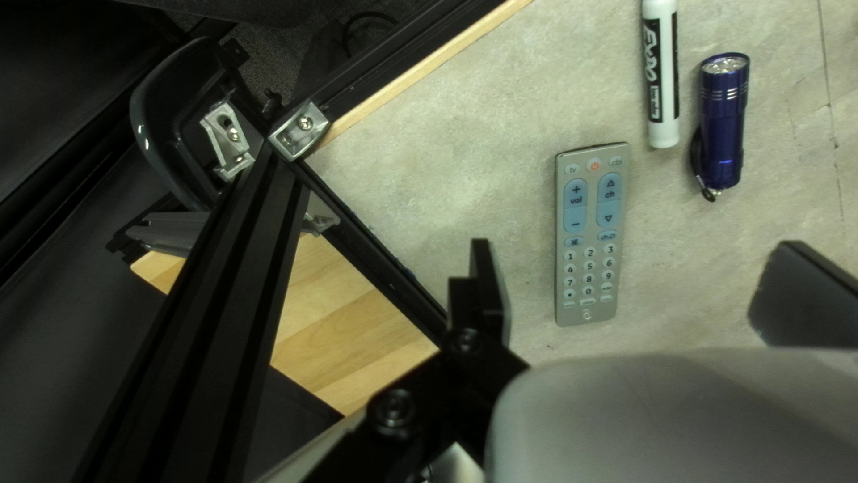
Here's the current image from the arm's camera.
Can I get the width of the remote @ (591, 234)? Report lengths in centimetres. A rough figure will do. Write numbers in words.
five centimetres
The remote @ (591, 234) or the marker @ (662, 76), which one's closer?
the marker
